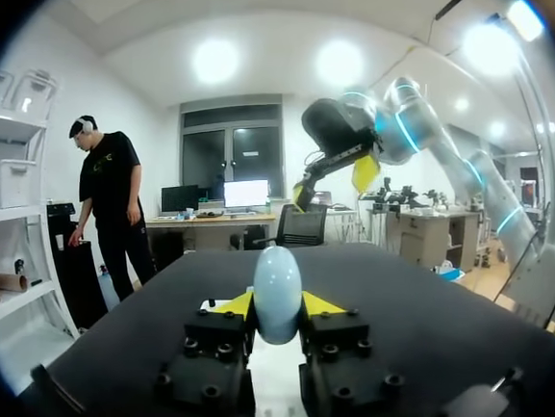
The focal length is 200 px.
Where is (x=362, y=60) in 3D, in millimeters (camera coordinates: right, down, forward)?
(989, -1755, 1754)

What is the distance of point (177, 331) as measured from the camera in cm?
21.9

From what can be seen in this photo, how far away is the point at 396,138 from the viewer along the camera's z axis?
0.337 metres

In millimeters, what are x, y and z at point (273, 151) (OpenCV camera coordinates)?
(-56, -833, 2893)

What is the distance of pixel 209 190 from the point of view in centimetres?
288.5

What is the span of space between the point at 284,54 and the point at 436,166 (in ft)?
9.673

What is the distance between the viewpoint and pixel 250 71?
2082mm

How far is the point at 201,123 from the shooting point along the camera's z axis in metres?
2.834

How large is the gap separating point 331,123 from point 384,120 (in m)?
0.176

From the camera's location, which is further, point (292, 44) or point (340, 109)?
point (292, 44)

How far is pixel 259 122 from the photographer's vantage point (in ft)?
9.350

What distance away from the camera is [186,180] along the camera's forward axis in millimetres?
2881

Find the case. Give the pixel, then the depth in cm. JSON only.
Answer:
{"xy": [277, 292], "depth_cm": 8.9}

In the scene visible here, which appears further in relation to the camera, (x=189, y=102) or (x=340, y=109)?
(x=189, y=102)

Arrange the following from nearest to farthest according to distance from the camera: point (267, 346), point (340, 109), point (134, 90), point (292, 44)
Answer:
point (267, 346)
point (340, 109)
point (292, 44)
point (134, 90)

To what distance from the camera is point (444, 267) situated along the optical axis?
46.65 inches

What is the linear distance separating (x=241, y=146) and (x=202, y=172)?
711mm

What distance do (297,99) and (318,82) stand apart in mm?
462
